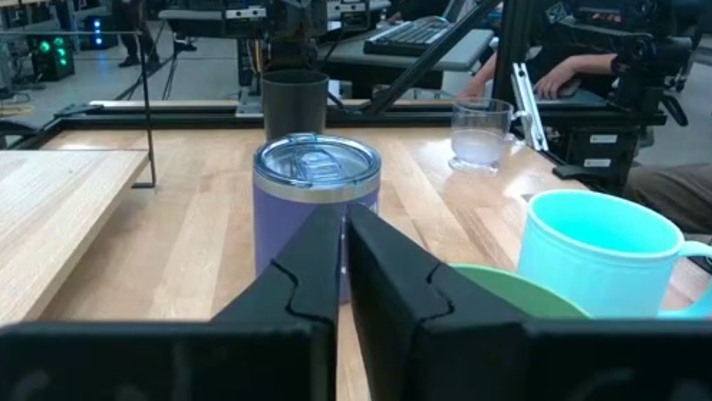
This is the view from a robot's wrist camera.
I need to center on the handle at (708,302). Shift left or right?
Right.
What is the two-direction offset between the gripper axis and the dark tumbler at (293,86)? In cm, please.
Left 1.7 centimeters; down 5.0 centimeters.
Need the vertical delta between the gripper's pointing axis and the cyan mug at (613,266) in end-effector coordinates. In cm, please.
Down 9.9 centimeters.
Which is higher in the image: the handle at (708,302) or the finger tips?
The finger tips.
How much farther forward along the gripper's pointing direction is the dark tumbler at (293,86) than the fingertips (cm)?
37.6 centimeters.
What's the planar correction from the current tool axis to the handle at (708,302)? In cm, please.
Right 25.4 centimeters; down 14.0 centimeters.
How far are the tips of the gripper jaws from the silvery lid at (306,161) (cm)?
25.4 centimeters.
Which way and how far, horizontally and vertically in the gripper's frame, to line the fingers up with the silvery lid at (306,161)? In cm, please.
Left 0.5 centimeters; down 7.9 centimeters.
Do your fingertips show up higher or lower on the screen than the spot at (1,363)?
Higher.
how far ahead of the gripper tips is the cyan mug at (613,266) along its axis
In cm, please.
12.9 centimeters.
